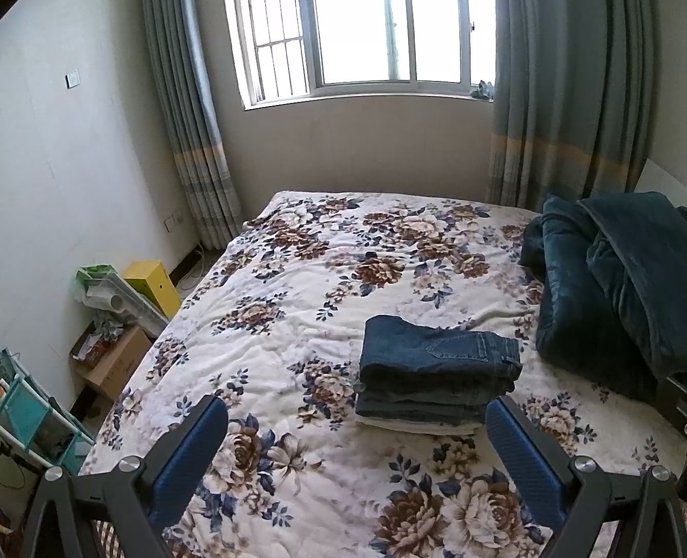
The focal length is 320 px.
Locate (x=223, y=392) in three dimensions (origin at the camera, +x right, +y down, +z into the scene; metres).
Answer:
(-0.323, 0.297, 0.753)

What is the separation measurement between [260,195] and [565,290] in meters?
1.865

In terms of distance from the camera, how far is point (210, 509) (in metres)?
0.503

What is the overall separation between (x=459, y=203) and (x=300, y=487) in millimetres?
1341

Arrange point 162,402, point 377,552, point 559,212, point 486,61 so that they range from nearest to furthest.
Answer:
point 377,552
point 162,402
point 559,212
point 486,61

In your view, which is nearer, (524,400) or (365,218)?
(524,400)

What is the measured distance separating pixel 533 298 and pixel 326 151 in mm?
1356

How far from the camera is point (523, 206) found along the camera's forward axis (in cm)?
144.4

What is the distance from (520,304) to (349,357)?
22.33 inches

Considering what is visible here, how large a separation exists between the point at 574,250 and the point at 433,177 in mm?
1004

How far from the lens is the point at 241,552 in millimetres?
429

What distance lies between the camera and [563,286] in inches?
27.98

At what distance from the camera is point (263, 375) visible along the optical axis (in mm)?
786

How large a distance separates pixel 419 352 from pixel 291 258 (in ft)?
2.323

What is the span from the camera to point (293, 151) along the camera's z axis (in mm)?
1774

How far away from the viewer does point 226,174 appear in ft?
6.141

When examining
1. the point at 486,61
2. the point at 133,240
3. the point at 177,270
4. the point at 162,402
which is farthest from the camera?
the point at 177,270

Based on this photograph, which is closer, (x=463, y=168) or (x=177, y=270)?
(x=463, y=168)

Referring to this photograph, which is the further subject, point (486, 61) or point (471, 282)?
point (486, 61)

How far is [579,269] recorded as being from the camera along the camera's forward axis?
27.97 inches

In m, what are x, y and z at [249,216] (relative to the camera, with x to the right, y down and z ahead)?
(-0.673, -0.457, 2.168)

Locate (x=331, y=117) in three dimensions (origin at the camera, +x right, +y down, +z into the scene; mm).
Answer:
(-70, -903, 1582)

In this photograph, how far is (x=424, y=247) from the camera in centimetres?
115.8
